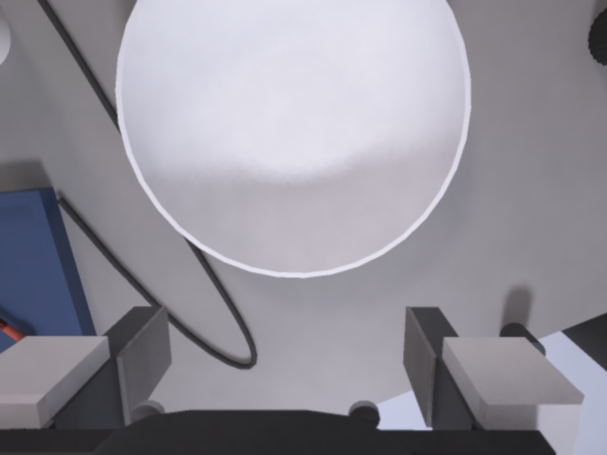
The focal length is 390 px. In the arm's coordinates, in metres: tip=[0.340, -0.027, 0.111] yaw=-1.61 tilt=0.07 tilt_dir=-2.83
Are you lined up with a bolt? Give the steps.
Bolt: at (12, 330)
Going straight down, the gripper lands at: (299, 213)
Error right in the picture ≈ -0.209 m
Error up in the picture ≈ -0.086 m
Picture right, in the arm's axes = (cos(yaw), sin(yaw)) = (cos(-1.61), sin(-1.61)) = (-0.039, -0.999)
Picture up, in the arm's axes = (-sin(yaw), cos(yaw)) = (0.999, -0.039)
Move = error right × picture right + error up × picture up = -0.209 × (-0.039, -0.999) + (-0.086) × (0.999, -0.039) = (-0.078, 0.212) m
Goal = tip + move = (0.340, -0.027) + (-0.078, 0.212) = (0.262, 0.185) m
Length of the move = √((-0.078)² + 0.212²) = 0.226 m
Lined up (within 0.02 m)? 0.226 ≥ 0.02, so no
